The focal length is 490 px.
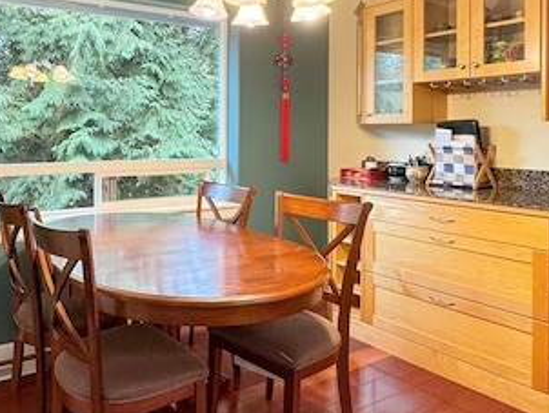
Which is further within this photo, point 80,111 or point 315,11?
point 80,111

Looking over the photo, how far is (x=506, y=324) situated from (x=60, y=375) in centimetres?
204

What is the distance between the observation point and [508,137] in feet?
10.7

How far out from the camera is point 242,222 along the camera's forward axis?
8.61ft

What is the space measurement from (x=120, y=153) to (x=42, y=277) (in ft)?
4.77

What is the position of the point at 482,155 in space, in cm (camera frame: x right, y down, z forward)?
(116, -34, 329)

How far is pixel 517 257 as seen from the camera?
265cm

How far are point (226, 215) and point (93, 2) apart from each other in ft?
5.04

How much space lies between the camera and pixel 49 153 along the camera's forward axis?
267cm

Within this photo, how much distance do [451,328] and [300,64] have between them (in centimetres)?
199

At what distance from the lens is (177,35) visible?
3209 mm

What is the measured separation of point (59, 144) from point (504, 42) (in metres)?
2.52

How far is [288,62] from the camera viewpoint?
11.9 ft

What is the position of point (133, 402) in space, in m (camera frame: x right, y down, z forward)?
(-0.45, 0.60, 1.56)

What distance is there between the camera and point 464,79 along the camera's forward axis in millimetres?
3039

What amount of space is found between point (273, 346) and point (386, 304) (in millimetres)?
1395

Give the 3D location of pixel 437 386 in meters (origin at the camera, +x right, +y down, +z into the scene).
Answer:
(0.73, 0.84, 2.83)

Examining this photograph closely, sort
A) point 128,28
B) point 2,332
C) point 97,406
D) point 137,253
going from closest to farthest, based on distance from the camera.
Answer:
point 97,406 → point 137,253 → point 2,332 → point 128,28

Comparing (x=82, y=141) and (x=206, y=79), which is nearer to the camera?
(x=82, y=141)

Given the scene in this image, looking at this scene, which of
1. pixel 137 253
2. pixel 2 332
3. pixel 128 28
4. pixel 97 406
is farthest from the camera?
pixel 128 28

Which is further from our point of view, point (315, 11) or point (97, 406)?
point (315, 11)

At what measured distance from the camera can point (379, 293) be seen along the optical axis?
3.21m

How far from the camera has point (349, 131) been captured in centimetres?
391
